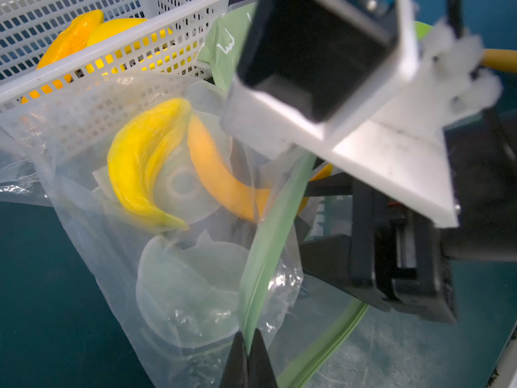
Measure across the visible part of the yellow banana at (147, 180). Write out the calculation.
Real size ≈ 10.9 cm
Edges: (146, 226), (150, 109)
Size in the image = √((150 − 146)² + (226 − 109)²) = 117 px
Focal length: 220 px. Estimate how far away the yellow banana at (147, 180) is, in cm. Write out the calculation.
Distance from the camera = focal length × real size / size in the image = 220 × 10.9 / 117 = 20.5 cm
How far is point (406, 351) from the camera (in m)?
0.18
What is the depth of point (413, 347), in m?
0.18
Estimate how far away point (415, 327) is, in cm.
18.5
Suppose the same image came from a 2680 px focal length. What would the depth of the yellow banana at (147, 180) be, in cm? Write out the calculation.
Distance from the camera = focal length × real size / size in the image = 2680 × 10.9 / 117 = 249.7 cm
